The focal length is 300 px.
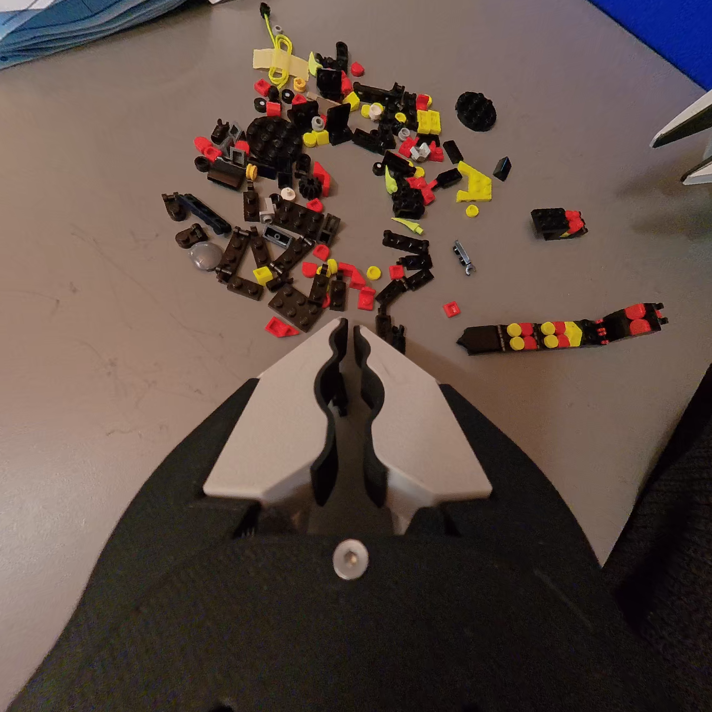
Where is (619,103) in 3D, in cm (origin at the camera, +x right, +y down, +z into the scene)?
(23.2, -22.2, 26.3)

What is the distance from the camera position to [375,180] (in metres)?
0.189

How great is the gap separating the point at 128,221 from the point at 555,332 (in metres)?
0.244

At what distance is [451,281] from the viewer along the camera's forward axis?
0.606 feet

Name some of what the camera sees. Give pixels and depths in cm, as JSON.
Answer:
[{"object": "table", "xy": [96, 346], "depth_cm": 13.5}]

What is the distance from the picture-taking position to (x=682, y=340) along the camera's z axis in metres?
0.215

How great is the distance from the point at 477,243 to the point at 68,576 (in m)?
0.261

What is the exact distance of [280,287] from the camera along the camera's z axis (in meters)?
0.158

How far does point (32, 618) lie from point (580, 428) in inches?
10.64

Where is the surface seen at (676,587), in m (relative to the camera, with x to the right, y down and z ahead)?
(0.149, 0.107, 0.139)

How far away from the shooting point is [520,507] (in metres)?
0.062

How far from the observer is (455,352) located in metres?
0.174

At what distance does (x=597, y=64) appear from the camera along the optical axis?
0.269 meters

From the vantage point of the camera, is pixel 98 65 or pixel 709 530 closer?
pixel 709 530

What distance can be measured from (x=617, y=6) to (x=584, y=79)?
0.340 ft

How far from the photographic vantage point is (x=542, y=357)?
18.6 cm

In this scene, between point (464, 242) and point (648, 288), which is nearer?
point (464, 242)

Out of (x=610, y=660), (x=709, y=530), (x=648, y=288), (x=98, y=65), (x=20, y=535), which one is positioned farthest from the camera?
(x=648, y=288)
